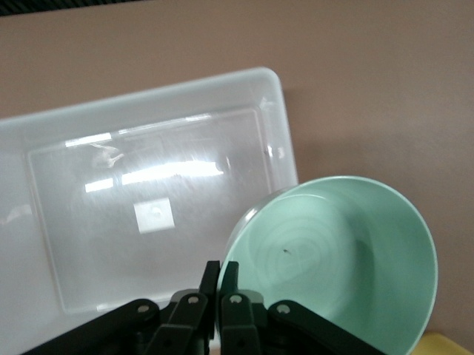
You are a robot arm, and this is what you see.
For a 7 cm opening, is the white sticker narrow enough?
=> yep
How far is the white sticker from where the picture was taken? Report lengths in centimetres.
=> 35.6 cm
